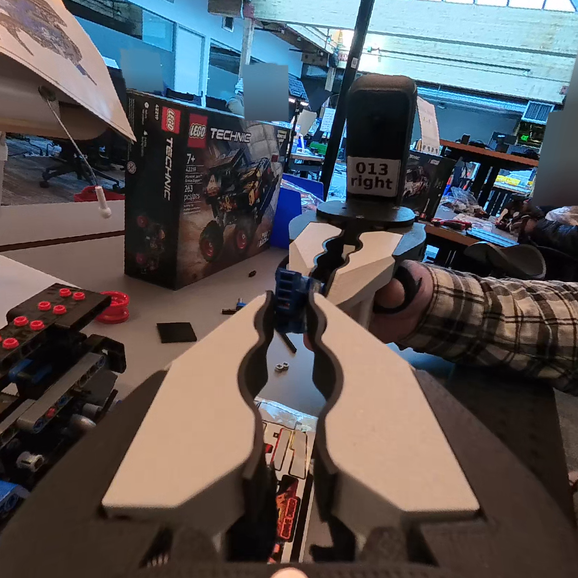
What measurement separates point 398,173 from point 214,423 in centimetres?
25.4

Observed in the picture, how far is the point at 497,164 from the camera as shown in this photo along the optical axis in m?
2.651

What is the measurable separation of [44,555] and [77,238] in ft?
1.814

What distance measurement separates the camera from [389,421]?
0.077 metres

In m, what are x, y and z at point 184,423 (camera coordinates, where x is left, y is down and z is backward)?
(0.023, 0.029, -0.077)

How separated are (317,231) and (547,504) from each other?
0.207 meters

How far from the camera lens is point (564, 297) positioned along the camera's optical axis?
0.347 metres

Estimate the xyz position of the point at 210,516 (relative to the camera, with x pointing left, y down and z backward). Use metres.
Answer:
(0.014, 0.041, -0.062)

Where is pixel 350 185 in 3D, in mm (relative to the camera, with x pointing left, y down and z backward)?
(-48, -78, -306)

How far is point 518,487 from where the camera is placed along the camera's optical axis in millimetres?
62

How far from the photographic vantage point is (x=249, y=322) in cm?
11.3

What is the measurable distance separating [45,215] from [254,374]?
24.32 inches

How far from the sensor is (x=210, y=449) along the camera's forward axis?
0.230 feet

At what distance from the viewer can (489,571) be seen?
0.163ft

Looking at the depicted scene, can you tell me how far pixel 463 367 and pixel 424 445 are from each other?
1.094 ft

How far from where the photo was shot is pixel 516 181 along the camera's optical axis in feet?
13.913

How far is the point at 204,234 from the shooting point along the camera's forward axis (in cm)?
46.3
